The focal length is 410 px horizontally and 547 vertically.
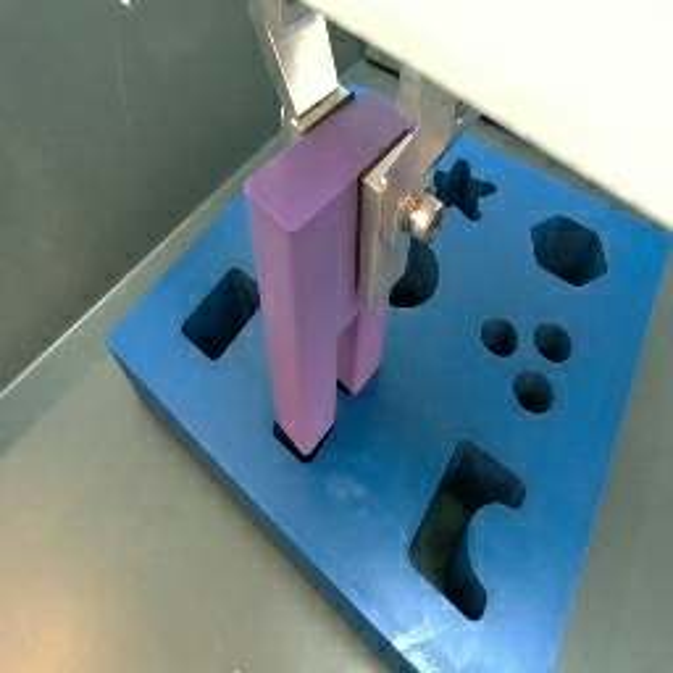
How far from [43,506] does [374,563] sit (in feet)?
0.624

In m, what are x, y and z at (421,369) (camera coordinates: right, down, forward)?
(0.046, 0.012, 0.202)

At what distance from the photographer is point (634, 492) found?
0.220 m

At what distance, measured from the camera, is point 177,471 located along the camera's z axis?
0.235 meters

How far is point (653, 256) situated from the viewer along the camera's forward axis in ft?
0.755

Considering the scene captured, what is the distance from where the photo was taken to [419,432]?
187 mm

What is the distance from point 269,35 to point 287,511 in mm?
133

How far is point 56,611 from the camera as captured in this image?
20.4 centimetres

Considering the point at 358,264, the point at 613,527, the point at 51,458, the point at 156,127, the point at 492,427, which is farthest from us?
the point at 156,127

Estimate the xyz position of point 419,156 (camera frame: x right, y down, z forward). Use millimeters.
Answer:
(24, -36, 110)

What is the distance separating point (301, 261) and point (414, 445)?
0.097 metres

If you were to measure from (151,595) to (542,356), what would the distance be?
0.742 ft

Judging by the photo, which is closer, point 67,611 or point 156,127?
point 67,611

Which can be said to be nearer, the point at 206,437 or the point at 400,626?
the point at 400,626

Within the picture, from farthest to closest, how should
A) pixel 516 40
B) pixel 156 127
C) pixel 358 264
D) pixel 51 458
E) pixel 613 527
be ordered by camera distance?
pixel 156 127 → pixel 51 458 → pixel 613 527 → pixel 358 264 → pixel 516 40

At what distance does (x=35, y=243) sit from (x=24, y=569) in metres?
0.146

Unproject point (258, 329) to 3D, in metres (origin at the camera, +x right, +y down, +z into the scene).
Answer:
(-0.037, -0.002, 0.216)

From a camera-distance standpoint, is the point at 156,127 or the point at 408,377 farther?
the point at 156,127

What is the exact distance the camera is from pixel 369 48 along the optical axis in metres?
0.423

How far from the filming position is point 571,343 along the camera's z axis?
0.206m

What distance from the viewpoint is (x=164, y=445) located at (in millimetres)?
243

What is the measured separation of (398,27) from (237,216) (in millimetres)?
193

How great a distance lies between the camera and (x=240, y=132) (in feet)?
1.149
